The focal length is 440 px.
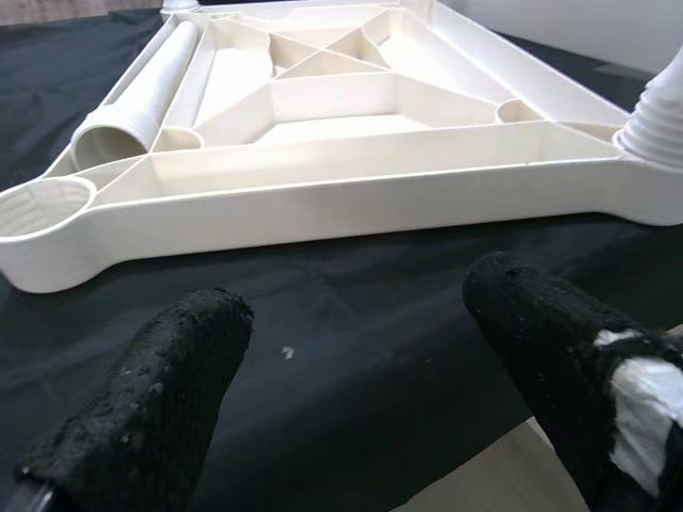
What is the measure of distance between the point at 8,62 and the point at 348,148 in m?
0.508

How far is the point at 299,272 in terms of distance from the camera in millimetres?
213

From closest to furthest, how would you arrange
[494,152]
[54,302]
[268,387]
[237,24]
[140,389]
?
[140,389] < [268,387] < [54,302] < [494,152] < [237,24]

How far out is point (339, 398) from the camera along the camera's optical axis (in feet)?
0.537

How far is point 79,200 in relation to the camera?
0.215 metres

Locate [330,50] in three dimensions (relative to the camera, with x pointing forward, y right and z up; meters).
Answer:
(0.388, -0.016, 0.182)

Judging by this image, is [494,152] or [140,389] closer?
[140,389]

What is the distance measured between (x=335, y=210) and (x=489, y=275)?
13.7 cm

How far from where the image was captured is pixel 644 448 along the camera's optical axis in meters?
0.056

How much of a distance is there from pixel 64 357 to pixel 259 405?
0.088 m

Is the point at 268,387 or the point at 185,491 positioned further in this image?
the point at 268,387

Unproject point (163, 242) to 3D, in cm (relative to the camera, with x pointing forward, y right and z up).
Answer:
(21.3, -9.1, 0.6)

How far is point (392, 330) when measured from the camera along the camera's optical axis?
185mm

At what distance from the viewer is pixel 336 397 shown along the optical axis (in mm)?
164

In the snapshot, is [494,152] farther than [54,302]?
Yes

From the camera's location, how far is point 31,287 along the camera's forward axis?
19.6cm

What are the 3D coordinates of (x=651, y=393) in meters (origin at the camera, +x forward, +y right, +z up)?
(0.054, 0.038, -0.017)

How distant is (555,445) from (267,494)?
4.39 inches

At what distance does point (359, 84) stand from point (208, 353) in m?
0.313

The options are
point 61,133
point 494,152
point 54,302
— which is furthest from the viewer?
point 61,133

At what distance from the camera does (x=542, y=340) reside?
7.4cm

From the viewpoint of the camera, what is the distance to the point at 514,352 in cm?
8.3
